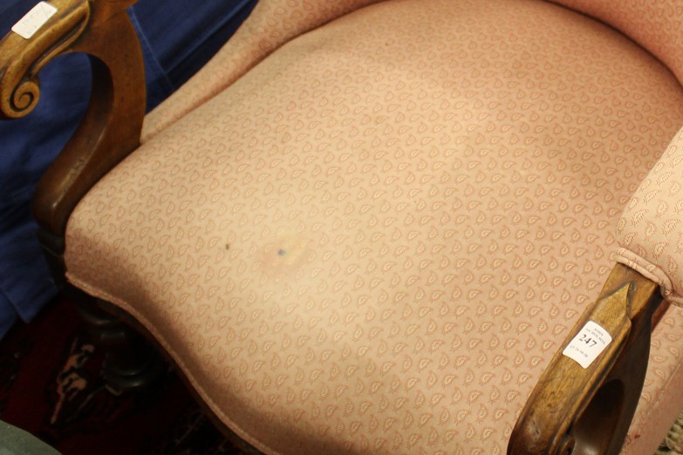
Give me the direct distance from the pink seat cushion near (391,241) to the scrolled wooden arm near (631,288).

Looks like 29.1cm.

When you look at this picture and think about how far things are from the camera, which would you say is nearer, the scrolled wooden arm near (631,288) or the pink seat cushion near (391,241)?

The scrolled wooden arm sits closer.

